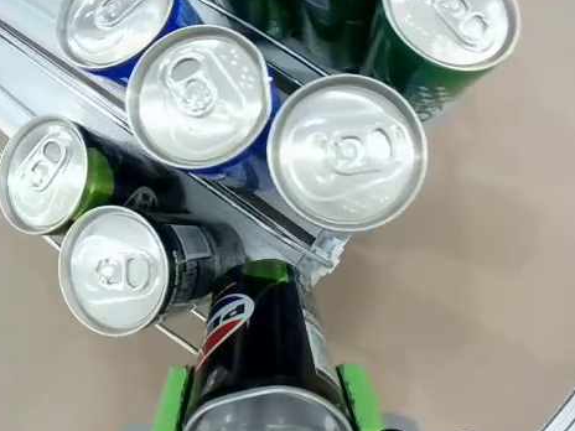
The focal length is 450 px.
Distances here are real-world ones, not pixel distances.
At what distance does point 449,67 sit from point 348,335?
19.6 centimetres

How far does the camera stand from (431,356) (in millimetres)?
283

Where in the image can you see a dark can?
(260, 375)

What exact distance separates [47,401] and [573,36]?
50.8cm

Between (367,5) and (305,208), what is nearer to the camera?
(305,208)

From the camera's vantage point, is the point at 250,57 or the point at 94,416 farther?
the point at 94,416

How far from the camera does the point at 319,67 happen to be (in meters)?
0.275

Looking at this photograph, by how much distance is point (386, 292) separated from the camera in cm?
28.5

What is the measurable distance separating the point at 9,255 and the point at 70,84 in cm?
14.3

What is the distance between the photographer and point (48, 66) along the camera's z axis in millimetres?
297

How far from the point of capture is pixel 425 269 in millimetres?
283

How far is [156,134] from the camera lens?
15.2 cm

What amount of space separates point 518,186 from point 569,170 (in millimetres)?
46

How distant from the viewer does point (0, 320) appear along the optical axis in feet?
1.006

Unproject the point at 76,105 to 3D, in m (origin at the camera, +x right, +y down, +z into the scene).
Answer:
(-0.153, -0.083, 0.295)

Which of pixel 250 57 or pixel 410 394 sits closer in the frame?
pixel 250 57

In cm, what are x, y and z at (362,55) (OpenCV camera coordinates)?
(4.1, -8.7, 22.7)

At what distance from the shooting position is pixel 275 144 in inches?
5.70
